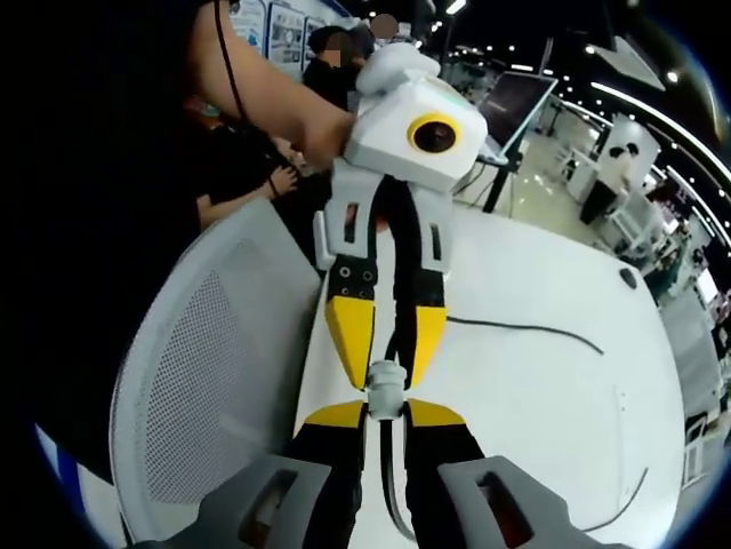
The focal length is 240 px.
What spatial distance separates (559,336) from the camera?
0.34 m

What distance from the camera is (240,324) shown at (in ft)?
0.78

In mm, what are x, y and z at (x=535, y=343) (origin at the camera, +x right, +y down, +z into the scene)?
(264, 99, 330)

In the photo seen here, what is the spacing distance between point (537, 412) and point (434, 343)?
0.28 metres

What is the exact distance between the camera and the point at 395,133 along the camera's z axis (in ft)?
0.35

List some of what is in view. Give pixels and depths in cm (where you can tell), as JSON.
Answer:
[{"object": "thin black cable", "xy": [391, 480]}, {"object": "gland", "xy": [386, 391], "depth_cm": 11.1}]

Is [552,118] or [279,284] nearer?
[279,284]

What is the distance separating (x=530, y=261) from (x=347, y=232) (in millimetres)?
484

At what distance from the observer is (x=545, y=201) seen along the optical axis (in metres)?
2.40

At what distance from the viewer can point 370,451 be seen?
223mm

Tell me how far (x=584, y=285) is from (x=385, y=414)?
0.62 meters

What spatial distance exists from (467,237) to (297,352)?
1.276 feet

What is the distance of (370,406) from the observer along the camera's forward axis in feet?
0.36

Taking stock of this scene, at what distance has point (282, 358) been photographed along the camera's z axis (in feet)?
0.93

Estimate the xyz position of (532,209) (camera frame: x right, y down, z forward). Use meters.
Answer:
(1.756, -0.828, 2.200)

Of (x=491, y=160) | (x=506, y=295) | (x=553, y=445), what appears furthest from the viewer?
(x=491, y=160)

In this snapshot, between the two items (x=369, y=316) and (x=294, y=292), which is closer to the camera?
(x=369, y=316)

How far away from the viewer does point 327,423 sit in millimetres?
80
